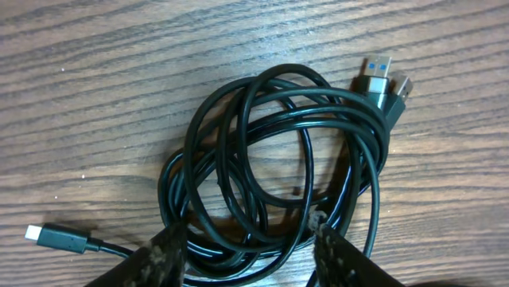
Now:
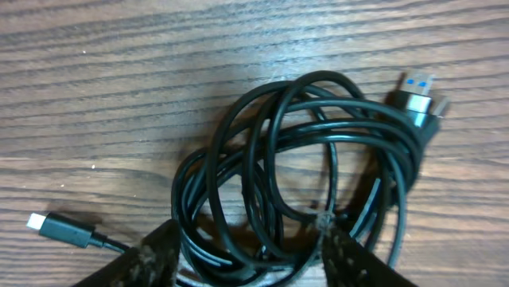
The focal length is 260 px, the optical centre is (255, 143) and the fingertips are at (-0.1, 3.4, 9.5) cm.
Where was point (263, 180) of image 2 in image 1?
[242, 172]
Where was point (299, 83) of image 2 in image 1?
[262, 78]
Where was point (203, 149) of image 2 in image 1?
[181, 149]
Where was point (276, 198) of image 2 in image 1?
[255, 189]
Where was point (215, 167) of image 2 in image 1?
[191, 165]
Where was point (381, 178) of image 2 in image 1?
[352, 159]
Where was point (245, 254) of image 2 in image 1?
[232, 242]
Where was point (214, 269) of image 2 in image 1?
[206, 261]
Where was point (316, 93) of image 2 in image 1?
[280, 85]
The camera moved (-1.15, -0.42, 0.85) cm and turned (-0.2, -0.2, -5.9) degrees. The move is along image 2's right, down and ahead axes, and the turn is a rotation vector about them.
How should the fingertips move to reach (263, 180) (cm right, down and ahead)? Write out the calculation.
Same point in image 1: (242, 172)
Lens distortion: small
Without the rotation = (242, 172) rotated by (0.2, 0.2, 5.9) degrees = (240, 170)
Shift in x = 240 − 263 = -23 px
Pixels from centre = 240 − 255 = -15 px
Depth = (focal length × move right − pixels from centre × move ahead) ÷ shift = (260 × (-1.15) − (-15) × 0.85) ÷ (-23) = (-299 − (-12.75)) ÷ (-23) = -286.25 ÷ (-23) = 12.4 cm
Right of the camera = (x − centre x) × depth ÷ focal length = (263 − 255) × 12.4 ÷ 260 = 0.4 cm
Down from the camera = (y − centre y) × depth ÷ focal length = (180 − 143) × 12.4 ÷ 260 = 1.8 cm
From the fingertips = (right, down, depth) − fingertips = (0.4, 1.8, 12.4) − (-0.1, 3.4, 9.5) = (0.5, -1.6, 2.9) cm
Would closing now pinch that exact spot? no
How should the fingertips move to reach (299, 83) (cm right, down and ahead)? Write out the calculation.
Same point in image 1: (262, 78)
Lens distortion: small
Without the rotation = (262, 78) rotated by (0.2, 0.2, 5.9) degrees = (270, 78)
Shift in x = 270 − 299 = -29 px
Pixels from centre = 270 − 255 = 15 px
Depth = (focal length × move right − pixels from centre × move ahead) ÷ shift = (260 × (-1.15) − 15 × 0.85) ÷ (-29) = (-299 − 12.75) ÷ (-29) = -311.75 ÷ (-29) = 10.8 cm
Right of the camera = (x − centre x) × depth ÷ focal length = (299 − 255) × 10.8 ÷ 260 = 1.8 cm
Down from the camera = (y − centre y) × depth ÷ focal length = (83 − 143) × 10.8 ÷ 260 = -2.5 cm
From the fingertips = (right, down, depth) − fingertips = (1.8, -2.5, 10.8) − (-0.1, 3.4, 9.5) = (1.9, -5.9, 1.3) cm
Would closing now pinch that exact spot? no
